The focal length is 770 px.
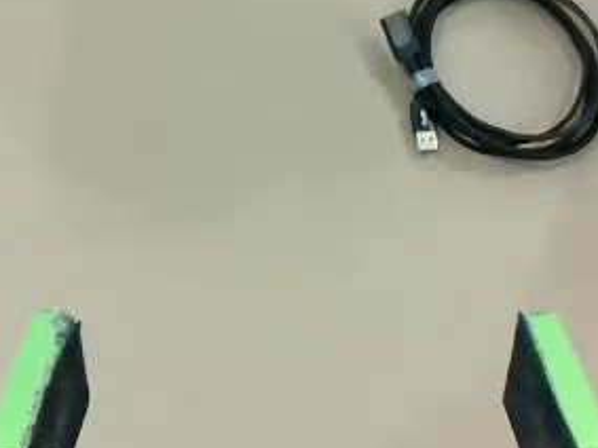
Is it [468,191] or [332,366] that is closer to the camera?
[332,366]

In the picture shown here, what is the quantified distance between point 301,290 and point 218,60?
156mm

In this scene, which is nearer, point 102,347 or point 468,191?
point 102,347

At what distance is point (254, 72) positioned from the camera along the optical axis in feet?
1.56

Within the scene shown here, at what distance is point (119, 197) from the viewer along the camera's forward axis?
43.8 centimetres

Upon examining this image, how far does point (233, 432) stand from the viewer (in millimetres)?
409

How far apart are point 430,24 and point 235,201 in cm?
17.6

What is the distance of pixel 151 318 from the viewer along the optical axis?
421 mm

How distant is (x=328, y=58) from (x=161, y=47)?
4.25 inches

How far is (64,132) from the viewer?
446 millimetres

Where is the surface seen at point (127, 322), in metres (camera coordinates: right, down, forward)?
(-0.095, 0.056, 0.418)

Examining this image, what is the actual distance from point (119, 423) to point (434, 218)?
220 mm

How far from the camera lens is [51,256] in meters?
0.42

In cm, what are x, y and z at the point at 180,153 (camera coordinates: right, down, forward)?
(-7.1, -4.2, 45.2)

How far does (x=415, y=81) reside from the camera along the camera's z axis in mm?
469

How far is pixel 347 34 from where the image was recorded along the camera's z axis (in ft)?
1.62

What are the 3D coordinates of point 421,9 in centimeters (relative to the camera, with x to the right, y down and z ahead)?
(8.3, -14.3, 49.5)

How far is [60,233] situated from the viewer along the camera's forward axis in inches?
16.80

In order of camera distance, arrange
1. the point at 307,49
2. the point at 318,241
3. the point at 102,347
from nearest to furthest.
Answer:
the point at 102,347, the point at 318,241, the point at 307,49

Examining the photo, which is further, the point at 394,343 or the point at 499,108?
the point at 499,108

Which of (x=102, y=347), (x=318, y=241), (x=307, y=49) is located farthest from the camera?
(x=307, y=49)

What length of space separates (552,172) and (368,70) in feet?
0.45

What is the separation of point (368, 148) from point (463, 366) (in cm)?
14.5
